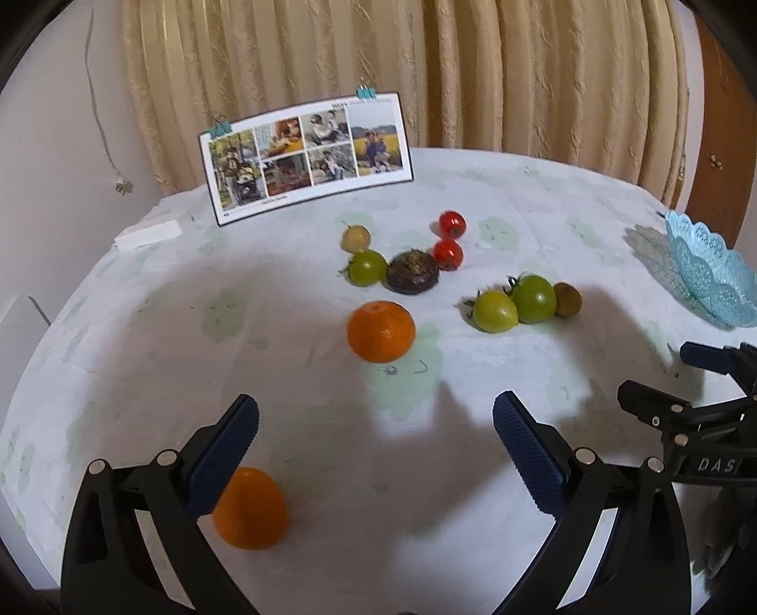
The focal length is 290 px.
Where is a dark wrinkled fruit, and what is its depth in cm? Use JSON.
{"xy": [411, 272], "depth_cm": 20.9}
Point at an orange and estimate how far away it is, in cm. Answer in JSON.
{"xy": [379, 329], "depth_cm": 15.9}
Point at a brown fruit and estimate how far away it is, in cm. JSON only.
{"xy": [568, 297], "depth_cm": 17.7}
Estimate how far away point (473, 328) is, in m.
0.189
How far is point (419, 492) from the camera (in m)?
0.118
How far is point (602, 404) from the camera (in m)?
0.134
